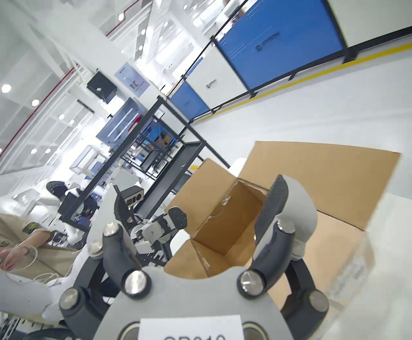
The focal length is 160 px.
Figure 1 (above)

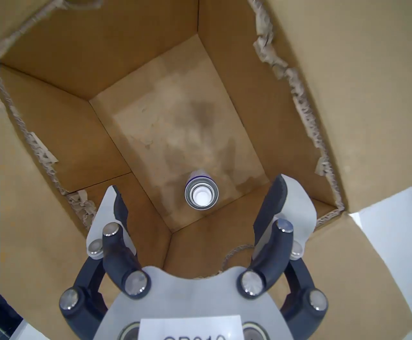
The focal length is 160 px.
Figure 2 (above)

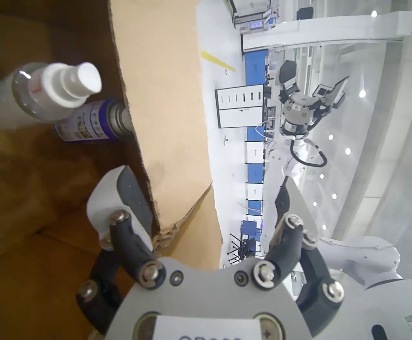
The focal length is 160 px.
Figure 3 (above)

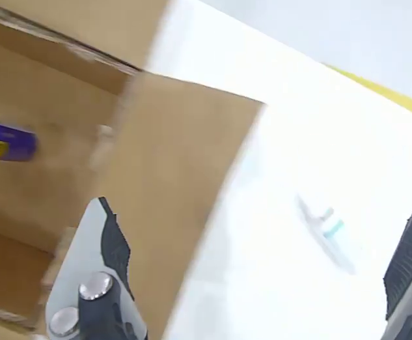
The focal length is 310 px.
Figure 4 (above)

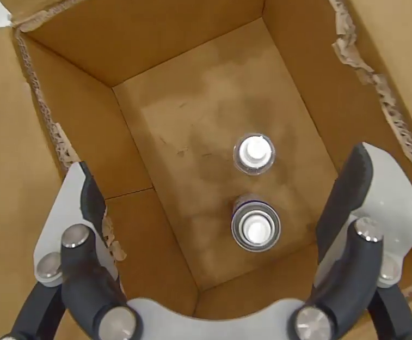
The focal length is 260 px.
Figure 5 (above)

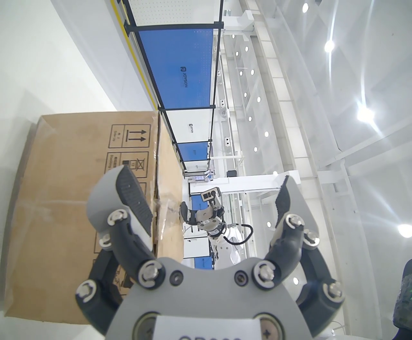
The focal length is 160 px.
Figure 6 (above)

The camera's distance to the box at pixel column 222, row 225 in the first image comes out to 472 mm.
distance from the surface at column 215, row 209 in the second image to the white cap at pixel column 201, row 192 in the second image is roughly 125 mm
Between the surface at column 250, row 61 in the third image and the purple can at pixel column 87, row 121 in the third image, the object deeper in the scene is the surface at column 250, row 61 in the third image.
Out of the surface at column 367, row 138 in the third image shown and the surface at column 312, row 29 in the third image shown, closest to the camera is the surface at column 312, row 29 in the third image shown.
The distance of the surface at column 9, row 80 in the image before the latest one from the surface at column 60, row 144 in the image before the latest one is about 59 mm.
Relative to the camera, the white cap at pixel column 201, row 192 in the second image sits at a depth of 189 mm.
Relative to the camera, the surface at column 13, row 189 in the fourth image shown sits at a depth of 436 mm.
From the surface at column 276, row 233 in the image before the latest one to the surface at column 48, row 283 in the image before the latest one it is 181 mm.
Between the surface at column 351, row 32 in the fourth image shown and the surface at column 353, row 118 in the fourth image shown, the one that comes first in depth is the surface at column 353, row 118 in the fourth image shown.
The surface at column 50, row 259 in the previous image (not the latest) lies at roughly 92 mm from the camera.
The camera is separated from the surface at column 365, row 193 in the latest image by 3199 mm.
